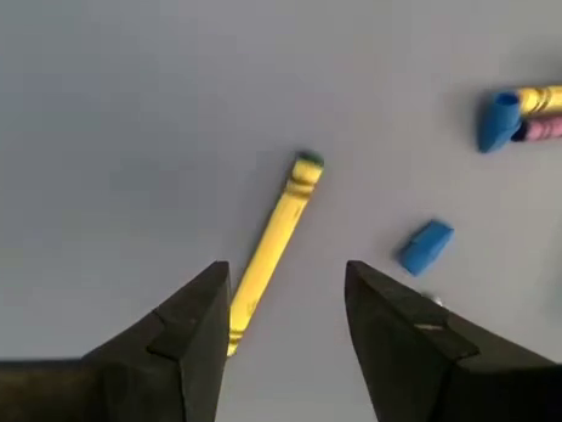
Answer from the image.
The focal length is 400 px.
Operator: The yellow crayon near <308, 166> stays where it is. Does the blue cap near <421, 251> need to be moved left or right to reach it?
1) left
2) right
Robot: 1) left
Operator: What horizontal direction, left or right, takes the blue cap near <421, 251> to the pink crayon near <554, 127> in this picture?
1) left
2) right
Robot: 2) right
Operator: Toward the yellow crayon near <308, 166>, does the blue cap near <421, 251> need to move up or down in the image?
1) up
2) down
Robot: 1) up
Operator: Using the pink crayon near <554, 127> as the anchor, which vertical direction in the image is the blue cap near <421, 251>? Select up or down.
1) up
2) down
Robot: 2) down
